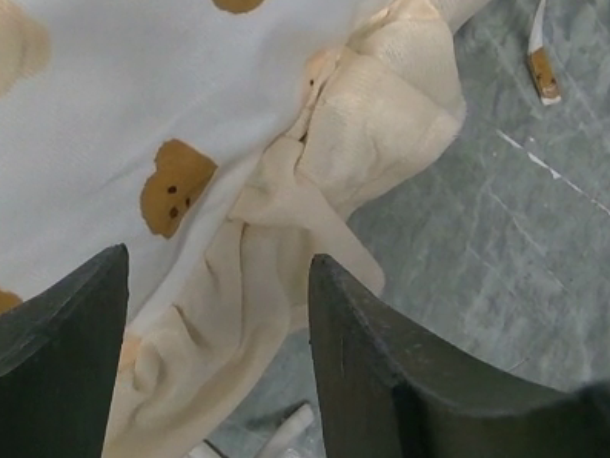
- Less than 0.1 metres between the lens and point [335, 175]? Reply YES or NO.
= NO
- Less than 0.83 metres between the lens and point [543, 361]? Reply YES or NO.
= YES
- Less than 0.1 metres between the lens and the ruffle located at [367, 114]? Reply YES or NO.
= NO
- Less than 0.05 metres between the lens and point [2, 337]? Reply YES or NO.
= NO
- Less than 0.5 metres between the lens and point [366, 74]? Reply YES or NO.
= YES
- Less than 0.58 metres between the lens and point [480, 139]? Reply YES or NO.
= YES
